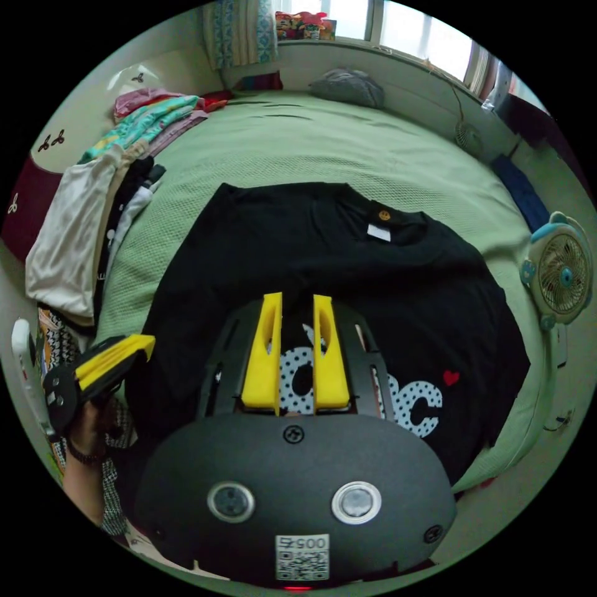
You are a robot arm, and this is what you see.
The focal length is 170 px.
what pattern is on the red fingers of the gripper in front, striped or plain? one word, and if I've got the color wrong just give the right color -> Yellow
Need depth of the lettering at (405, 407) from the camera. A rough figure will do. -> 162 mm.
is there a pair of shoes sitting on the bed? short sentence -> No, there are no shoes on the bed.
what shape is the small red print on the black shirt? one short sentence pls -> It's a heart.
